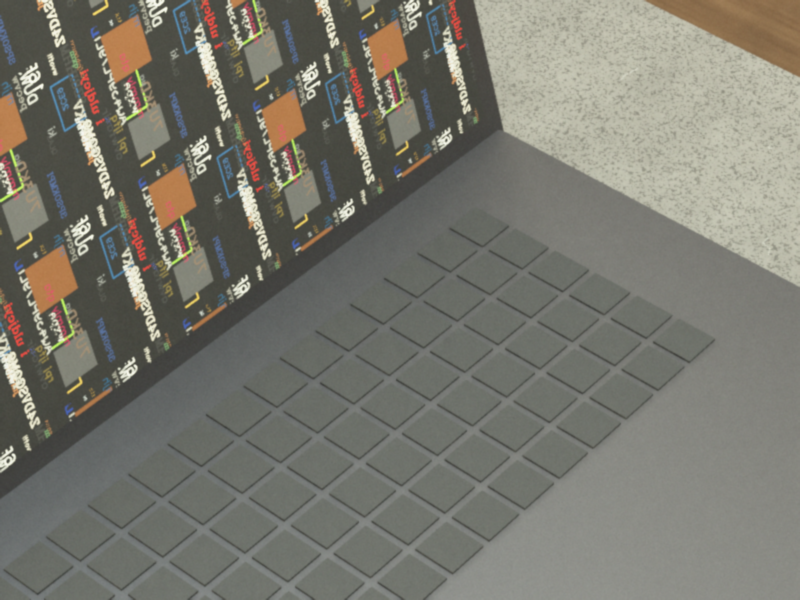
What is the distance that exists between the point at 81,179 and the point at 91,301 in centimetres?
4.3

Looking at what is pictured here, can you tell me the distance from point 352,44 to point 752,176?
0.586 ft

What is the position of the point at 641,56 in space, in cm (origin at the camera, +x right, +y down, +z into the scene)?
(10.2, -10.2, 103.0)

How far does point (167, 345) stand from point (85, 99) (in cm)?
9.9

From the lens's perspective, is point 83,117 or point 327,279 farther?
point 327,279

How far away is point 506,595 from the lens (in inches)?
31.18

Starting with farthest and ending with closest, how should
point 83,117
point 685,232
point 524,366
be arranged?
point 685,232
point 524,366
point 83,117

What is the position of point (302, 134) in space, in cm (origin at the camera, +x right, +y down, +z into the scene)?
(-3.5, -6.0, 89.1)

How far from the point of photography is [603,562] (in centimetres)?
80.3

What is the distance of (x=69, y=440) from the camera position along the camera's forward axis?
0.837 m

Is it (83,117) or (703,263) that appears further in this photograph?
(703,263)

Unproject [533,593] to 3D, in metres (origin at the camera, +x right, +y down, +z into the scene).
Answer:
(0.043, 0.095, 0.793)

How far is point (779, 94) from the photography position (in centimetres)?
101.2

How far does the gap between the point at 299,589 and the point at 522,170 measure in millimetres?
231

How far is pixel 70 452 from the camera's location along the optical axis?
83.6 centimetres

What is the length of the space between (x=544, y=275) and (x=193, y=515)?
0.173 metres

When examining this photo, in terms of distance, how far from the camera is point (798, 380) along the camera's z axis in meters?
0.869

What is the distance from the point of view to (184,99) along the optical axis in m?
0.845

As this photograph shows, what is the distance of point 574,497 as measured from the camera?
825mm

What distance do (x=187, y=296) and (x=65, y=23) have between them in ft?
0.377

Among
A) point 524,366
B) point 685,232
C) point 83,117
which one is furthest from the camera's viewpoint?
point 685,232

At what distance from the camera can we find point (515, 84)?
101.4 centimetres

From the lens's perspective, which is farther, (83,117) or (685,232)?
(685,232)
